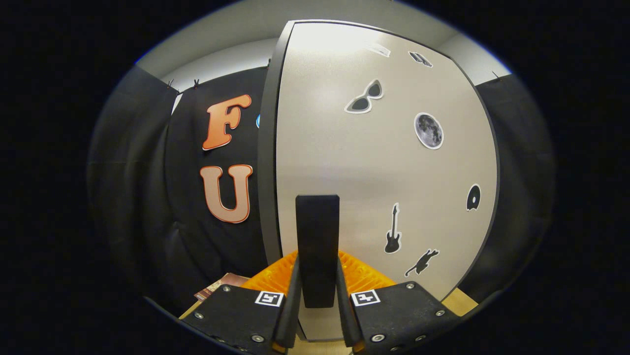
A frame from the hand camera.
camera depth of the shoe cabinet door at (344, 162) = 14.5 cm
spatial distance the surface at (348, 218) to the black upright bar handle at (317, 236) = 4.5 cm
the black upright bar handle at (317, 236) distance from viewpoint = 11.5 cm
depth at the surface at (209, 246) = 64.1 cm
